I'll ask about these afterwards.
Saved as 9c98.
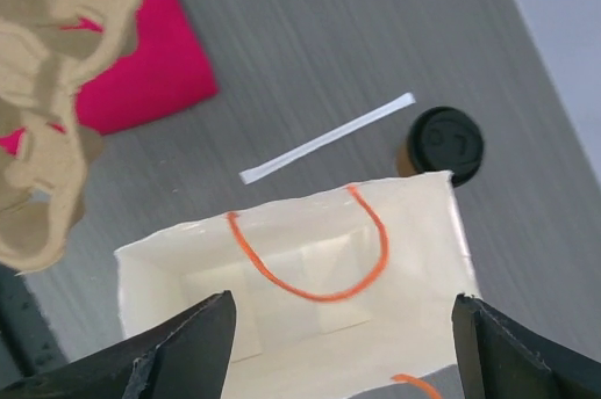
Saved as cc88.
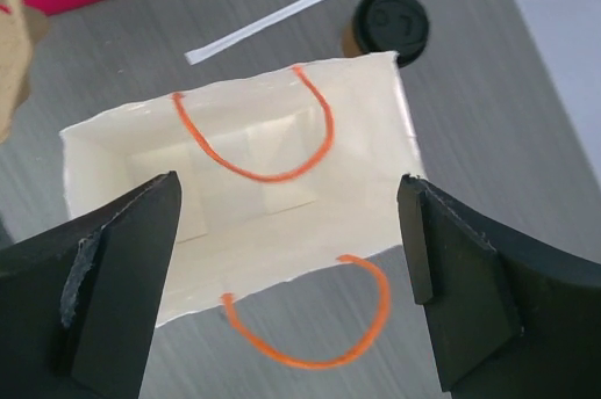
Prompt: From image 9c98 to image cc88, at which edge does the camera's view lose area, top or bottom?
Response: top

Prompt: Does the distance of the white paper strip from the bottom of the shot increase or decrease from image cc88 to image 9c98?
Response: decrease

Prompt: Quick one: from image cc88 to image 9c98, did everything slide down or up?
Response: down

